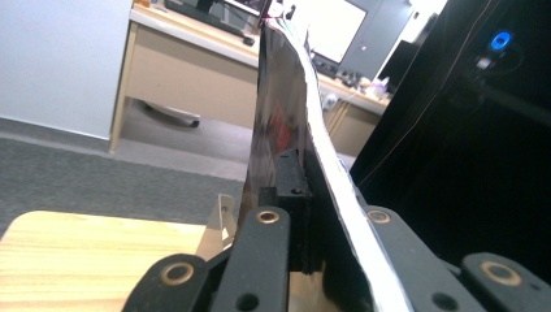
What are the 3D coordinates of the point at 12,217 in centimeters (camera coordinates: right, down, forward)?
(-95.3, 22.3, 101.0)

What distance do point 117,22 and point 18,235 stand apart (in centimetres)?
109.0

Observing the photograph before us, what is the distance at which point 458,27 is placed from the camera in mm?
1314

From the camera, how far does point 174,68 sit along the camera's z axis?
4.416 feet

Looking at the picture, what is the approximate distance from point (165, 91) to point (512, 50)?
63.36 inches

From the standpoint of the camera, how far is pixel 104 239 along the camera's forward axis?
40.8 centimetres

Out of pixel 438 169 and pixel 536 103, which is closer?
pixel 536 103

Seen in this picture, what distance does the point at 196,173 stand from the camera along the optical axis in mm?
1648

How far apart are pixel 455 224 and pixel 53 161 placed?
191.3cm

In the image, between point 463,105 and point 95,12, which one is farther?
point 463,105

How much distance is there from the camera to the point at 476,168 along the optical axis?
132.5cm

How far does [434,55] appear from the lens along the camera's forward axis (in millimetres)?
1377

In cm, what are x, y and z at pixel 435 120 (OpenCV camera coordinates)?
(84.1, -18.9, 147.7)

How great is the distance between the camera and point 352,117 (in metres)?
1.78

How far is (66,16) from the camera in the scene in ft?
3.66

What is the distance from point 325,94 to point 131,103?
135.4cm

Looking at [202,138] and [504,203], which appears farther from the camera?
[202,138]
